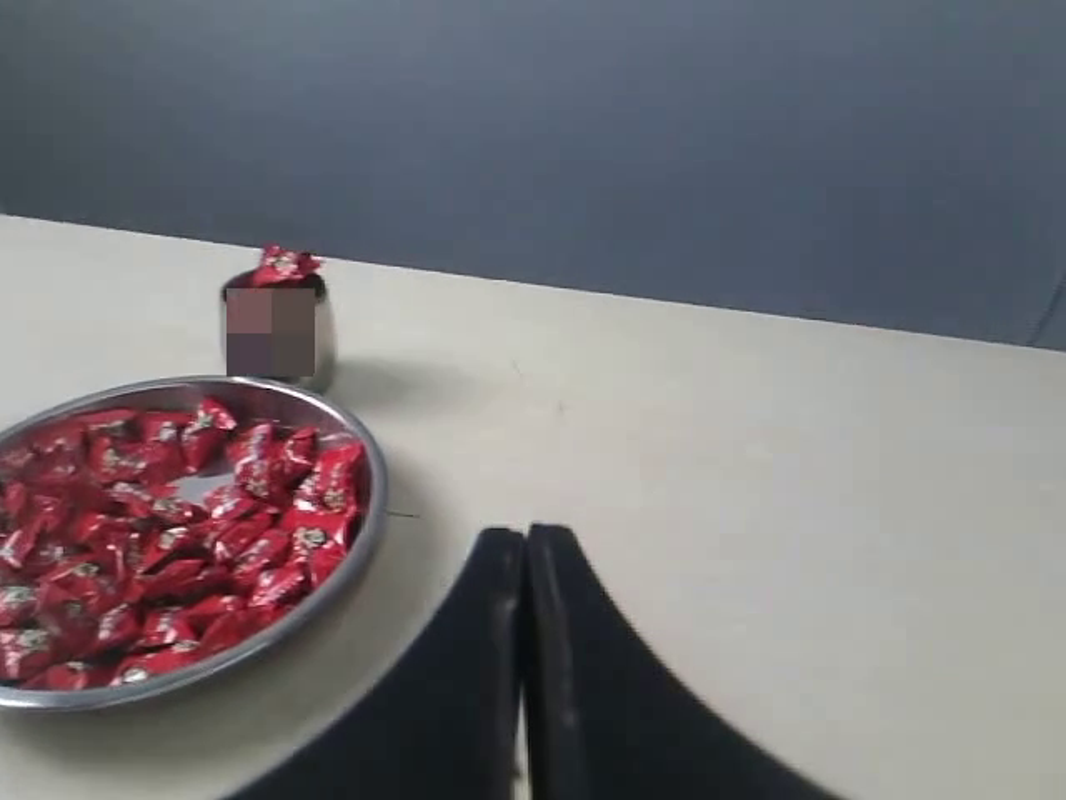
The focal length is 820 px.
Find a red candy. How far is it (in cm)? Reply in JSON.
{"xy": [283, 265], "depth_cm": 53.2}
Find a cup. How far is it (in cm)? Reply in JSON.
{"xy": [278, 334], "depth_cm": 51.3}
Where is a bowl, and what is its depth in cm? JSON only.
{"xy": [260, 399], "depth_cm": 51.2}
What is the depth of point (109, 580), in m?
0.399
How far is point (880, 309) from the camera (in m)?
0.948
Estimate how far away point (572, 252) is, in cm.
97.2
